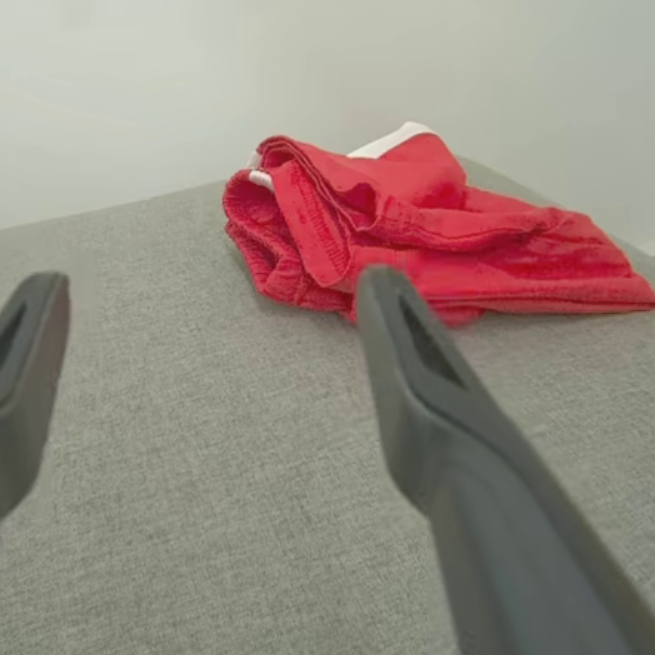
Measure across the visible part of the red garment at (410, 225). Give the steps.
True size: about 16.6 cm
Opposite edges: (231, 239), (578, 213)
Size in pixels = sqrt((578 - 231)^2 + (239 - 213)^2) = 348 px
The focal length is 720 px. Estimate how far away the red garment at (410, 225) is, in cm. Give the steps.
Depth = focal length * true size / size in pixels = 720 * 16.6 / 348 = 34.3 cm
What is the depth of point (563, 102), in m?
0.73
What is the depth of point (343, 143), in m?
0.68
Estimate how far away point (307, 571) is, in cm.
22.3
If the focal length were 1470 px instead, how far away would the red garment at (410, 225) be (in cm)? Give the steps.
Depth = focal length * true size / size in pixels = 1470 * 16.6 / 348 = 70.1 cm
